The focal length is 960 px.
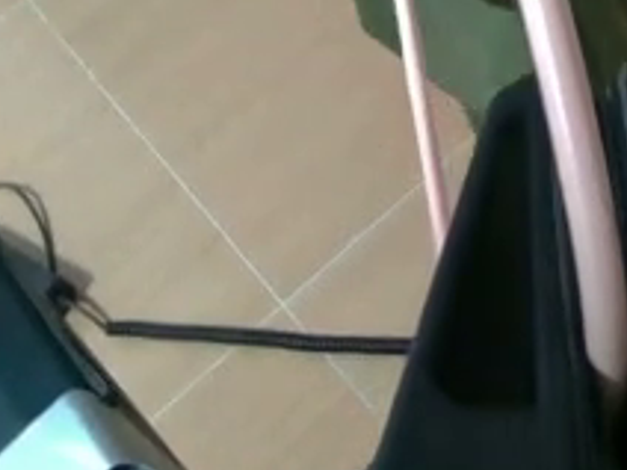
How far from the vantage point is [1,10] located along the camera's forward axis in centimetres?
187.7

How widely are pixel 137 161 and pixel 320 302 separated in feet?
1.41

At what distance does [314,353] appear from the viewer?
1.30 metres

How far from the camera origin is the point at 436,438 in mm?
83

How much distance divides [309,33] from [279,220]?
33.1 centimetres

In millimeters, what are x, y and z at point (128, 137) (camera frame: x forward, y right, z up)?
(1610, -282, 158)

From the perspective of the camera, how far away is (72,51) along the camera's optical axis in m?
1.75

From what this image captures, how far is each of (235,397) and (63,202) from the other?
0.47 meters

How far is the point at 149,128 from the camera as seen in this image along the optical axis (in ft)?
5.24

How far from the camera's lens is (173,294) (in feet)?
4.71

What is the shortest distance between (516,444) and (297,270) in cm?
128.5

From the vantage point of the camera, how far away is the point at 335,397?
1.26 m

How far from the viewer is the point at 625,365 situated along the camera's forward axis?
9.2cm

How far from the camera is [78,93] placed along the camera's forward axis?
170.3cm

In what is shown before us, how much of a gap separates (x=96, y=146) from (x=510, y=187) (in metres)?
1.57

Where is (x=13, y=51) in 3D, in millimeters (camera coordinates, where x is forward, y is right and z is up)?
(1815, -516, 328)

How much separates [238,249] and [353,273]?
18.8 cm

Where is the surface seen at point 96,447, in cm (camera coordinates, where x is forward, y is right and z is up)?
(48.1, -9.5, -9.6)
